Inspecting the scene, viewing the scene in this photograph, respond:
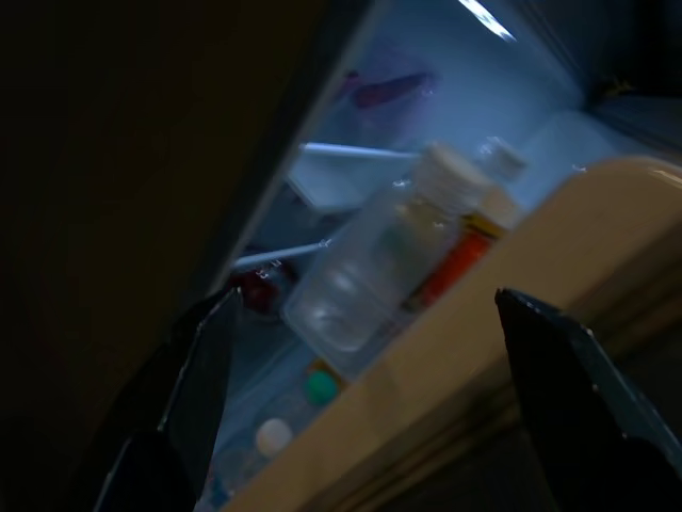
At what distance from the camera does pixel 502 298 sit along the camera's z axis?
10.4cm

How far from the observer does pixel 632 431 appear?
0.206 ft

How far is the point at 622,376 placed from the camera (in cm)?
7.2

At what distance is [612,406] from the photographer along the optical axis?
0.066 m

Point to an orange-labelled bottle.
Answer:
(458,251)

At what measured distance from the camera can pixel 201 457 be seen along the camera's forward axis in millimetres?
76

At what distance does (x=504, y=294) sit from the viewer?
0.103 meters

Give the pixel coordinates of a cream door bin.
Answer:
[480,351]

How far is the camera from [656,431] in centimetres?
6.3

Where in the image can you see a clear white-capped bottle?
[373,267]
